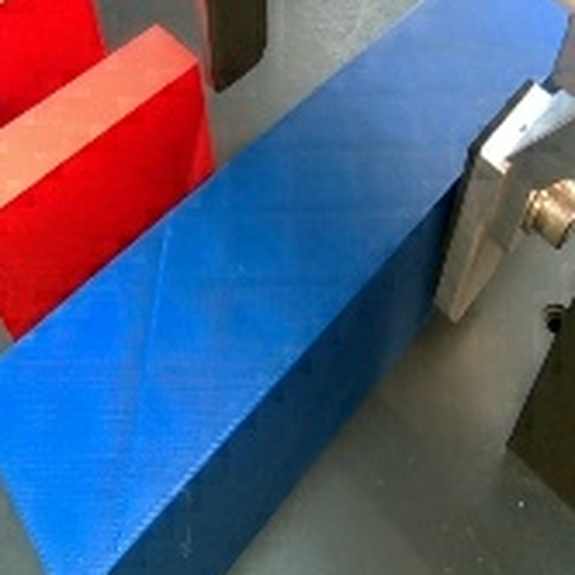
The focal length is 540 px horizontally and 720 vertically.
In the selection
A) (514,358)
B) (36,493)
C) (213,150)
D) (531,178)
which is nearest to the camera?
(36,493)

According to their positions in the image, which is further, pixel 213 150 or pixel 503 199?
pixel 213 150

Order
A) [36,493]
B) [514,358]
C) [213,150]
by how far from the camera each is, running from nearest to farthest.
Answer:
1. [36,493]
2. [514,358]
3. [213,150]

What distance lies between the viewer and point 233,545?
10.7 cm

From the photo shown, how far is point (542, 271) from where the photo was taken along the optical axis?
0.468 feet

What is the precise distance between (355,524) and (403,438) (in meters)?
0.019

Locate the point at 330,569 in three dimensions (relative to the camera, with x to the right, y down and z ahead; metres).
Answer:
(0.009, 0.043, 0.111)

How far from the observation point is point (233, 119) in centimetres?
17.7

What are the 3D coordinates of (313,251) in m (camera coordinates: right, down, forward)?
(0.005, -0.005, 0.104)

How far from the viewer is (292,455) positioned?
108 millimetres

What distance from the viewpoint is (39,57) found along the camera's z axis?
177 mm

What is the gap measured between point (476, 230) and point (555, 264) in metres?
0.044

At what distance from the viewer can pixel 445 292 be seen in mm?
127

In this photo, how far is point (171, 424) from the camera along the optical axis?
0.086 meters

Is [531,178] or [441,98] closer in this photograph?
[531,178]

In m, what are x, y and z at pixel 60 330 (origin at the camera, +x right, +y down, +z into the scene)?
(-0.042, 0.006, 0.103)

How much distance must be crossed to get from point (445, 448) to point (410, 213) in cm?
4.1

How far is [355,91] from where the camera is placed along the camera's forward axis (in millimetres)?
134

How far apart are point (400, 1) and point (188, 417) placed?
0.166 meters

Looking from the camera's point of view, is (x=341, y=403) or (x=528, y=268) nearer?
(x=341, y=403)

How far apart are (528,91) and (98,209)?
0.105 m

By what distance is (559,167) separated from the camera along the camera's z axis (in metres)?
0.097
